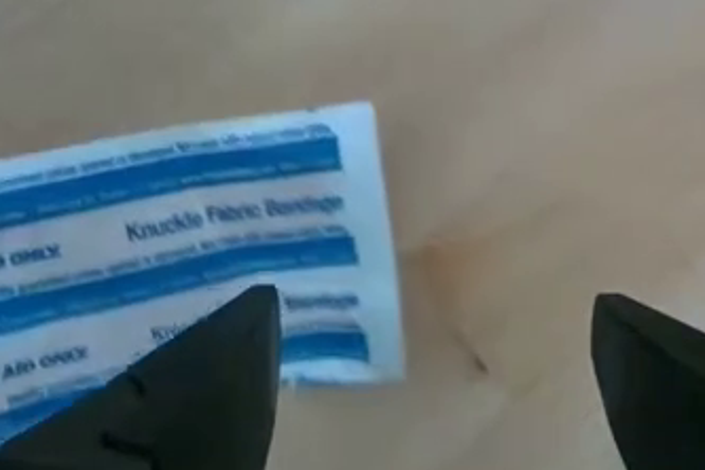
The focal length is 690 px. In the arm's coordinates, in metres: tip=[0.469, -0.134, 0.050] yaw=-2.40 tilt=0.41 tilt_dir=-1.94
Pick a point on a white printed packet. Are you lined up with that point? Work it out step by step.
White printed packet: at (34, 261)
Where the gripper would land: (398, 288)
Gap right in the picture ≈ -0.061 m
Gap up in the picture ≈ 0.009 m
Picture right, in the arm's axes = (cos(yaw), sin(yaw)) = (cos(-2.40), sin(-2.40)) = (-0.737, -0.675)
Picture up, in the arm's axes = (-sin(yaw), cos(yaw)) = (0.675, -0.737)
Move = gap right · picture right + gap up · picture up = -0.061 · (-0.737, -0.675) + 0.009 · (0.675, -0.737) = (0.051, 0.035) m
Target = tip + move = (0.469, -0.134) + (0.051, 0.035) = (0.520, -0.099) m
Length of the move = √(0.051² + 0.035²) = 0.062 m
Lined up (within 0.02 m)? 0.062 ≥ 0.02, so no
